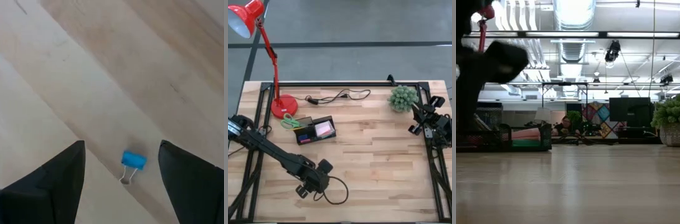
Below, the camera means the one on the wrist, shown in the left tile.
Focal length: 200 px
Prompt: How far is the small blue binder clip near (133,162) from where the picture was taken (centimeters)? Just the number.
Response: 13.6

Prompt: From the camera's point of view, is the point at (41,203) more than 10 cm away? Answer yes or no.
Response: no

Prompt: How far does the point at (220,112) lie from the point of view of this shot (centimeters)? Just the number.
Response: 14.0

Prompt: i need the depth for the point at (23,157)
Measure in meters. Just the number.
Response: 0.148

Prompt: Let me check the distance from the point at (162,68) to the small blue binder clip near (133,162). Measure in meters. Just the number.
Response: 0.068

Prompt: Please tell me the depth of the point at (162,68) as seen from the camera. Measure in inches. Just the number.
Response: 5.6

